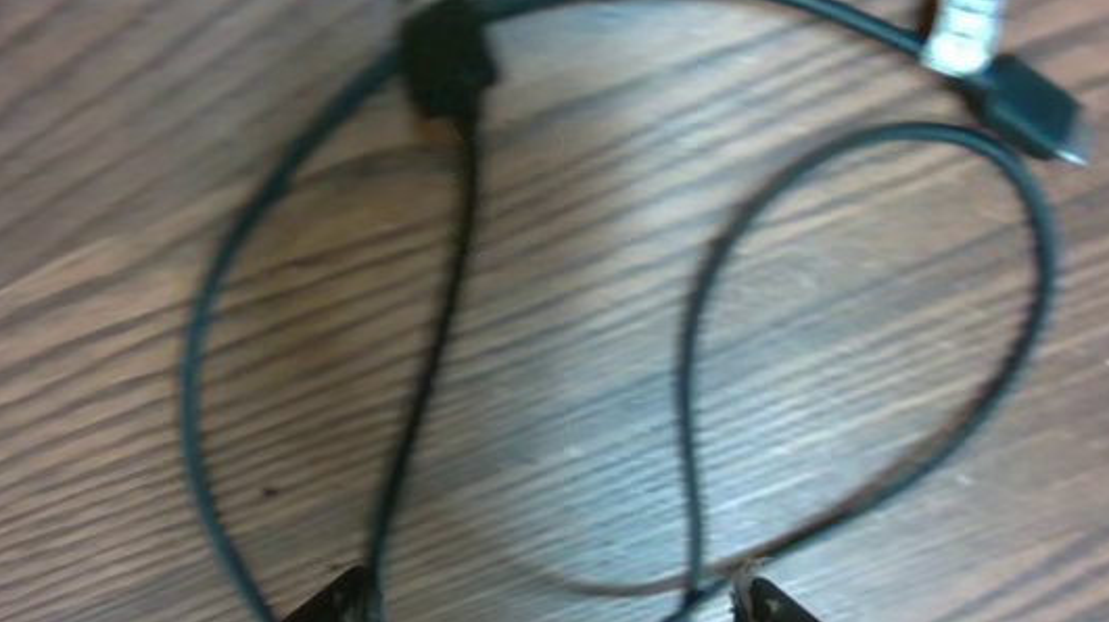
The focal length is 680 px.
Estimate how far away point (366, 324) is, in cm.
14.6
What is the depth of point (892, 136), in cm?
13.8
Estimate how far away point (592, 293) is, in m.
0.15
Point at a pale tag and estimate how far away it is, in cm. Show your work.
Position in the image: (961, 21)
Edge pixels: (934, 24), (997, 37)
Size in the image = sqrt((997 - 934)**2 + (37 - 24)**2) = 64 px
Real size ~ 1.2 cm
Distance = focal length * real size / size in the image = 680 * 1.2 / 64 = 12.8 cm
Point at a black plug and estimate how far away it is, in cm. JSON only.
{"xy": [1034, 109], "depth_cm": 13.0}
